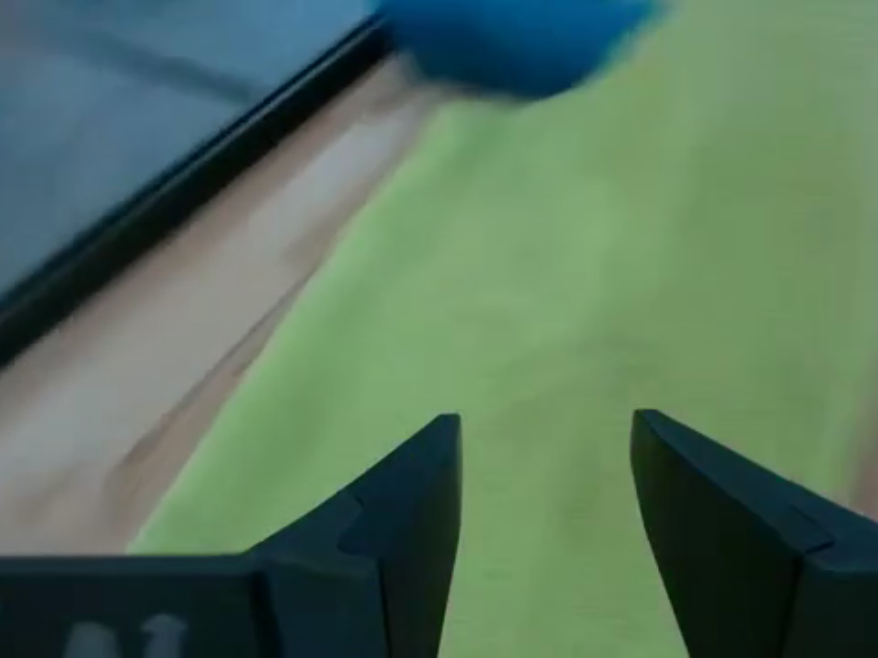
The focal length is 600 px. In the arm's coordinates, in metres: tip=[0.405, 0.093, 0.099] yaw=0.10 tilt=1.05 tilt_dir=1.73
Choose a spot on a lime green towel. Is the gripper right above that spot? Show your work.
Lime green towel: pixel (619, 253)
Going straight down, the gripper lands at: (552, 603)
Error right in the picture ~ 0.041 m
Error up in the picture ~ 0.150 m
Picture right, in the arm's axes = (cos(yaw), sin(yaw)) = (cos(0.10), sin(0.10)) = (0.995, 0.100)
Picture up, in the arm's axes = (-sin(yaw), cos(yaw)) = (-0.100, 0.995)
Move = error right * picture right + error up * picture up = 0.041 * (0.995, 0.100) + 0.150 * (-0.100, 0.995) = (0.026, 0.153) m
Target = tip + move = (0.405, 0.093) + (0.026, 0.153) = (0.431, 0.246) m
Length of the move = sqrt(0.026**2 + 0.153**2) = 0.155 m
Lined up (within 0.02 m)? 0.155 >= 0.02, so no
